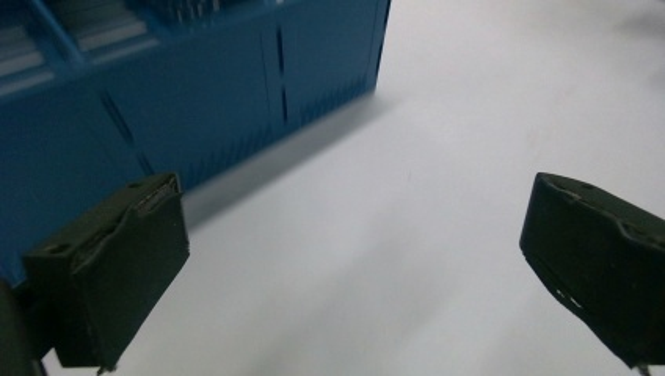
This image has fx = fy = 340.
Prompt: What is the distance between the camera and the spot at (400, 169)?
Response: Approximately 214 millimeters.

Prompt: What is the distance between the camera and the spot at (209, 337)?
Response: Approximately 149 millimeters.

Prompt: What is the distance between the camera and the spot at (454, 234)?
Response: Approximately 189 millimeters.

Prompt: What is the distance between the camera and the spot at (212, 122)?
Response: Approximately 179 millimeters.

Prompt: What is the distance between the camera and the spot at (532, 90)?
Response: Approximately 273 millimeters.

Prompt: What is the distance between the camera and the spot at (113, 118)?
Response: Approximately 142 millimeters.

